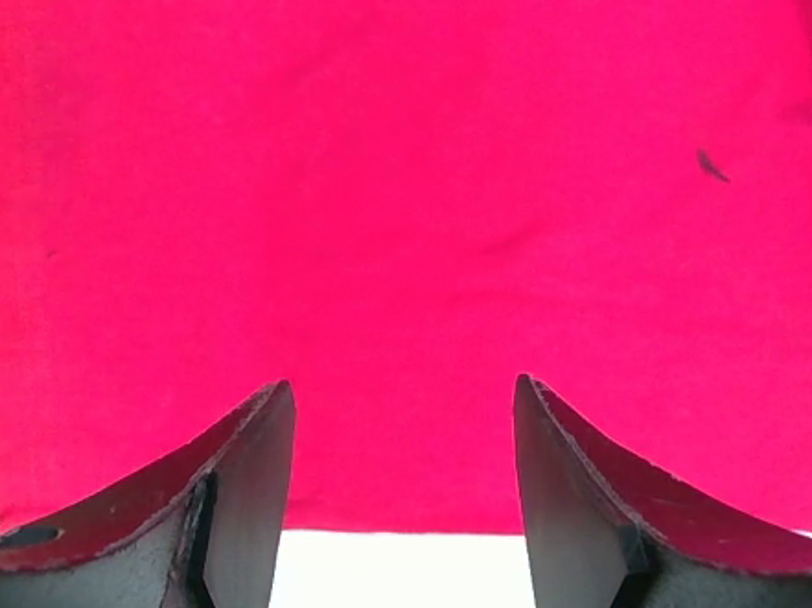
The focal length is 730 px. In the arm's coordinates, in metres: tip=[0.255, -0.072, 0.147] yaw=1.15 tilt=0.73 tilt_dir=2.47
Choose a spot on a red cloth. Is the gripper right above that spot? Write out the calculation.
Red cloth: pixel (400, 137)
Where the gripper would land: (327, 293)
Offset right in the picture ≈ 0.029 m
Offset up in the picture ≈ 0.059 m
Picture right, in the arm's axes = (cos(yaw), sin(yaw)) = (cos(1.15), sin(1.15)) = (0.408, 0.913)
Picture up, in the arm's axes = (-sin(yaw), cos(yaw)) = (-0.913, 0.408)
Move = offset right * picture right + offset up * picture up = 0.029 * (0.408, 0.913) + 0.059 * (-0.913, 0.408) = (-0.042, 0.051) m
Goal = tip + move = (0.255, -0.072) + (-0.042, 0.051) = (0.213, -0.021) m
Distance to move = sqrt((-0.042)^2 + 0.051^2) = 0.066 m
Lined up (within 0.02 m)? 0.066 >= 0.02, so no
